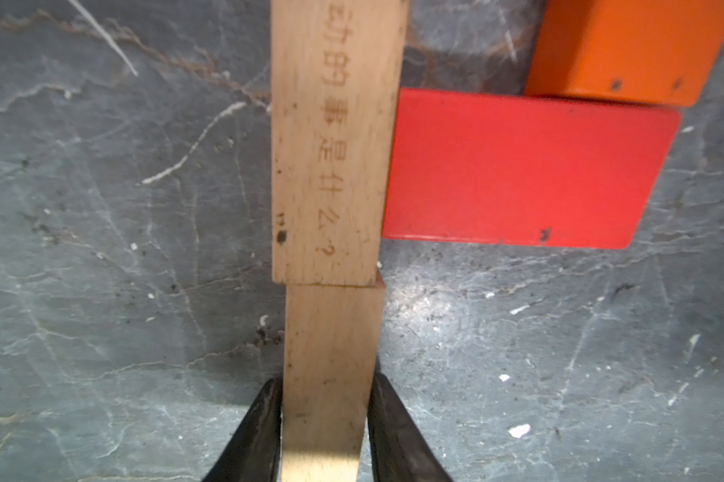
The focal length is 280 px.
required lateral move for the orange block at [635, 51] = right
Euclidean distance to the red block at [510, 171] from fingertips (inches) = 3
wrist-cam vertical offset from the tool axis to the orange block at [635, 51] (inches; count down as positive) = -4
